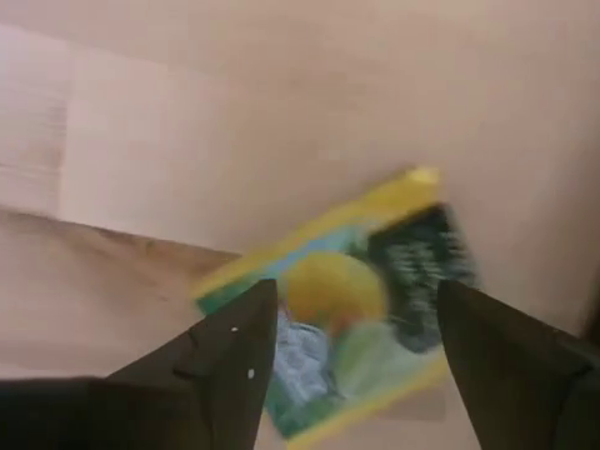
<question>Before approaching the green-yellow sachet, how far must I move horizontally and vertically to be lined up (cm)? Leave out the unit. Use signs: + is right and up.</question>
<answer>(-0.8, -1.3)</answer>
<question>How far does the hand have to reach forward to get level with the green-yellow sachet (cm)? Leave out the unit.</question>
<answer>0.9</answer>
